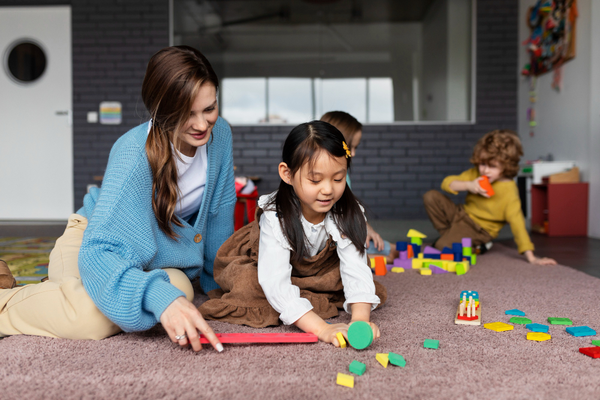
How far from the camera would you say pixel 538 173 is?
12.2ft

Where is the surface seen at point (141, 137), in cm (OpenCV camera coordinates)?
(-45, -18, 131)

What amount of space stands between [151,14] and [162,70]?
13.4 feet

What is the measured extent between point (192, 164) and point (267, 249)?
1.32 feet

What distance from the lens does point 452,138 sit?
473cm

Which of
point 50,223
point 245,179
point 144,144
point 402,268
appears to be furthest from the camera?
point 50,223

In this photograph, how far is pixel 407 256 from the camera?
250 cm

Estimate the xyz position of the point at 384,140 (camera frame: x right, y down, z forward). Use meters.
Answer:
(0.89, -0.63, 4.79)

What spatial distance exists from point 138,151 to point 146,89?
177 millimetres

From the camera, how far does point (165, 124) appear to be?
127cm

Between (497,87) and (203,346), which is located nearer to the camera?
(203,346)

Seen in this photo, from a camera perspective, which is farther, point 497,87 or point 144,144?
point 497,87

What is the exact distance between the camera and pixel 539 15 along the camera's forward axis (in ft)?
13.6

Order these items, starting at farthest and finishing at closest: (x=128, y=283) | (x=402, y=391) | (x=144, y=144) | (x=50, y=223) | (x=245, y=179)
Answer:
(x=50, y=223) → (x=245, y=179) → (x=144, y=144) → (x=128, y=283) → (x=402, y=391)

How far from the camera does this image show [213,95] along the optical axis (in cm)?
128

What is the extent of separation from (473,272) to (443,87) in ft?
10.1

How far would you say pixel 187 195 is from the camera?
1.46 meters

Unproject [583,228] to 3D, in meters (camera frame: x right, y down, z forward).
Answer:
(2.12, 0.22, 3.43)

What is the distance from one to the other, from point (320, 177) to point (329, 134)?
12cm

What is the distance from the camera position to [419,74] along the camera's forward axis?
187 inches

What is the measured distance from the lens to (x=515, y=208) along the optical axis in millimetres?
2498

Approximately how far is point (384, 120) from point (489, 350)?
393 centimetres
